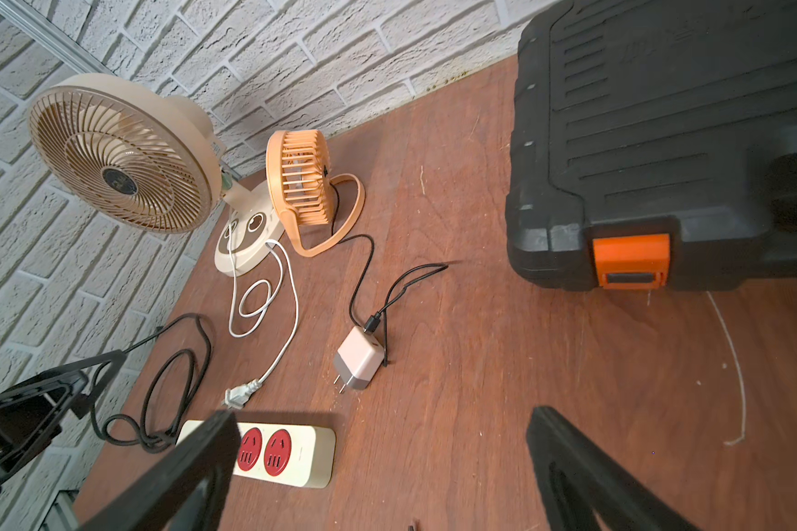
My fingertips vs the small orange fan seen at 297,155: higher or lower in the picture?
lower
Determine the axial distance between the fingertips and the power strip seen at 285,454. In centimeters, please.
12cm
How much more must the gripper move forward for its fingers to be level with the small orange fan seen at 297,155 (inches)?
13in
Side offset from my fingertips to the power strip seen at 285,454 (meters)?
left: 0.10m
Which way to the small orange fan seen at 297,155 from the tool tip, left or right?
left
